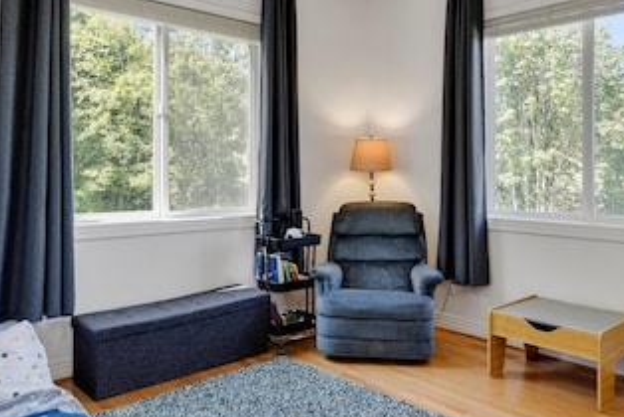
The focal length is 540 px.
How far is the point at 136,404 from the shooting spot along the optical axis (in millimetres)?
2848

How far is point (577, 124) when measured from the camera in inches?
131

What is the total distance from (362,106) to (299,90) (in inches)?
27.1

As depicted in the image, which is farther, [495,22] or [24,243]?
[495,22]

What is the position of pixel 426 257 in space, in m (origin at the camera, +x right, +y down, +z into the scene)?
(0.83, 0.34, 3.90)

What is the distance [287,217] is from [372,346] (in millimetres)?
1069

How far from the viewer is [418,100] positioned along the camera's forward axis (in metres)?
4.15

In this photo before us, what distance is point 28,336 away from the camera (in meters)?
2.33

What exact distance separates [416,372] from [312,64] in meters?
2.36

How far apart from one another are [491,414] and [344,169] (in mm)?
2289

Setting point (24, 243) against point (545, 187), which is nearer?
point (24, 243)

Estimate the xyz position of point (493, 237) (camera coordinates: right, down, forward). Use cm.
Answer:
(127, 19, 371)

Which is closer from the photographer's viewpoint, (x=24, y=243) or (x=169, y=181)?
(x=24, y=243)

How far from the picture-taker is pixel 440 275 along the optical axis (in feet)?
11.3

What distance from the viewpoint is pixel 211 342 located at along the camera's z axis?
3355mm

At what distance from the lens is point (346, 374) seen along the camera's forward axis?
10.6ft

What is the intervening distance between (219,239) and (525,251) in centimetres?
206

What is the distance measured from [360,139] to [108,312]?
2.14 m

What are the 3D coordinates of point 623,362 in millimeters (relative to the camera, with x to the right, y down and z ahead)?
(1810, 883, 3130)

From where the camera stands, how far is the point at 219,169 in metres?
3.83

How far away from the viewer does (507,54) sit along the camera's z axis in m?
3.64
